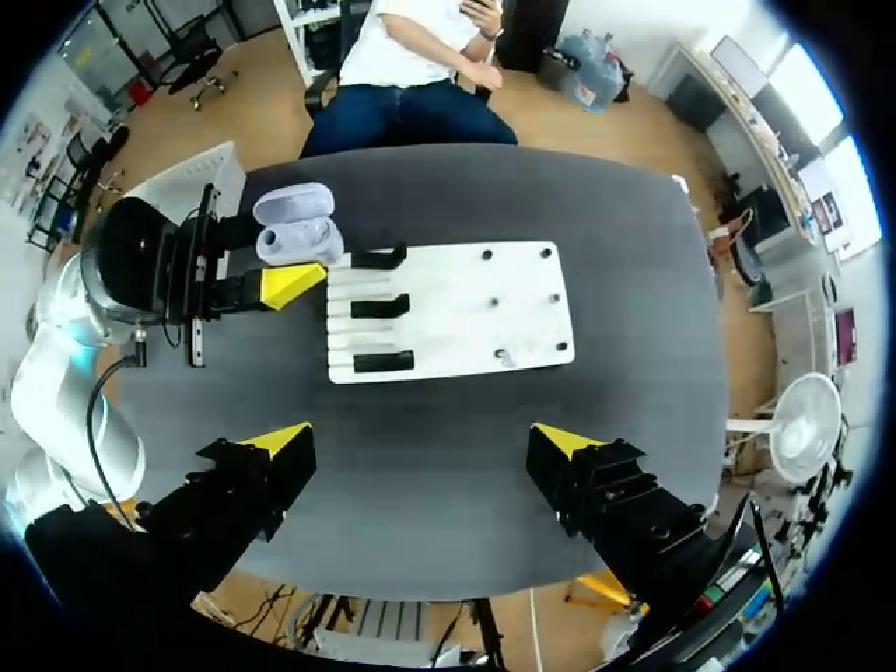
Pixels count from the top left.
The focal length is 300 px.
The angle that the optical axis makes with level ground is 81°.
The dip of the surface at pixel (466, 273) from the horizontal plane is 0°.
